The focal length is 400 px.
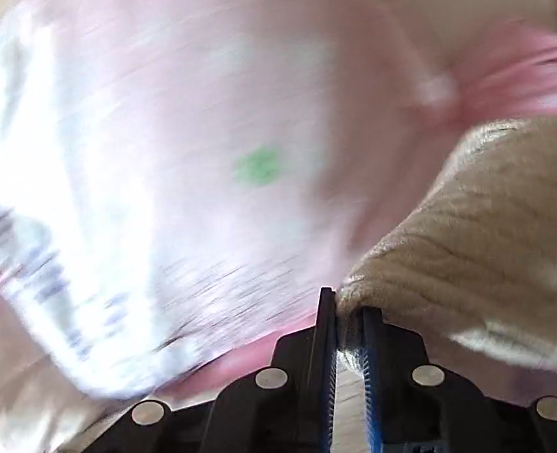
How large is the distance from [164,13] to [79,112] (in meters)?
0.091

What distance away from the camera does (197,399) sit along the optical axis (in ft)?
1.097

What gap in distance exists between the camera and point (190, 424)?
2.88 inches

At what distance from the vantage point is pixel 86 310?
309 millimetres

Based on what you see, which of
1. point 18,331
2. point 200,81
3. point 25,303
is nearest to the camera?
point 200,81

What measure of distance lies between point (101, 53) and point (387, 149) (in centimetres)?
20.8

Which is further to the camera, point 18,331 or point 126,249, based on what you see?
point 18,331

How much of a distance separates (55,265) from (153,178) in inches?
5.44

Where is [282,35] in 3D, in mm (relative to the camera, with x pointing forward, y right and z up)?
(223, -1, 114)

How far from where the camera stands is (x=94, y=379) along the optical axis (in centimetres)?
35.1

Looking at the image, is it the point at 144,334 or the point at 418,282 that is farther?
the point at 144,334

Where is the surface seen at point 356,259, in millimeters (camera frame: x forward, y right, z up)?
(262, 51, -22)

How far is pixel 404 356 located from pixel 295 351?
0.025m

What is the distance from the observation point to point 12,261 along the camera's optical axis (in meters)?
0.308

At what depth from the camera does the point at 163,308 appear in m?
0.290

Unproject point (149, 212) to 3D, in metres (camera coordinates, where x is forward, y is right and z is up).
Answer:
(0.258, -0.086, 0.008)

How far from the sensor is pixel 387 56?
0.844 feet

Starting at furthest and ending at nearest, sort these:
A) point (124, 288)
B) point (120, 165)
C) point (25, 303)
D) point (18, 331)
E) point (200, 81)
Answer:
1. point (18, 331)
2. point (25, 303)
3. point (124, 288)
4. point (120, 165)
5. point (200, 81)

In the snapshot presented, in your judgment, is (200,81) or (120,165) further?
(120,165)

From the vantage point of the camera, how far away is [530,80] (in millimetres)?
305

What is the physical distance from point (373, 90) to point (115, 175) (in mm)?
183

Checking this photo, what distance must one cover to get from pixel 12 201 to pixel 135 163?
6.45 inches

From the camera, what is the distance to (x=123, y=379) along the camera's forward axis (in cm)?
34.3
